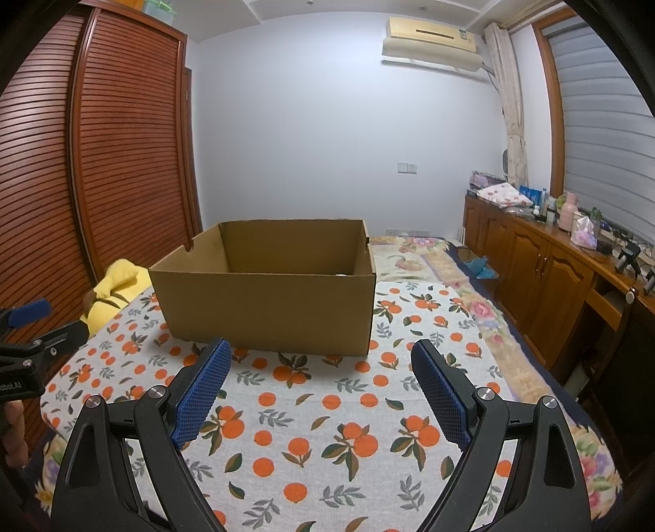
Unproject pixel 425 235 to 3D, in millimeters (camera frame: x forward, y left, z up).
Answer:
(2246, -996, 346)

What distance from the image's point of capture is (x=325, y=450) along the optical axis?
0.20 metres

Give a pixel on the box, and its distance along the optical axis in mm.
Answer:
(266, 303), 293 mm

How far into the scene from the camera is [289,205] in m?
2.23

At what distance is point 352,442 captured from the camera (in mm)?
208

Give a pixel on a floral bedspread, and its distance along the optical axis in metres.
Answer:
(430, 257), 1.297 metres

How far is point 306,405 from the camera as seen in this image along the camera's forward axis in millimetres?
255

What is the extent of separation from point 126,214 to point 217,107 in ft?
5.41

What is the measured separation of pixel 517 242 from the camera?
4.156 ft

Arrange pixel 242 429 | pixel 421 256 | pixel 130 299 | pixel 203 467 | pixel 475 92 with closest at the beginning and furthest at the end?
pixel 203 467 → pixel 242 429 → pixel 130 299 → pixel 421 256 → pixel 475 92

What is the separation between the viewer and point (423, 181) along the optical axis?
2.02 m

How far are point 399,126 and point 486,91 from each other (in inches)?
40.58

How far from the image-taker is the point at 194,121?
6.210 feet

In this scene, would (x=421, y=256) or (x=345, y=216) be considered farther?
(x=345, y=216)

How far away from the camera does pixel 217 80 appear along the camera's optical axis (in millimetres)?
1707

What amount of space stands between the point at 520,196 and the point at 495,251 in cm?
47.9

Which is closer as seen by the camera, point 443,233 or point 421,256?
point 421,256

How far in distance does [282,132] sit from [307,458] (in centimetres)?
224.8

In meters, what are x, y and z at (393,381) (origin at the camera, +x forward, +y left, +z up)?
(0.279, -0.089, -0.135)
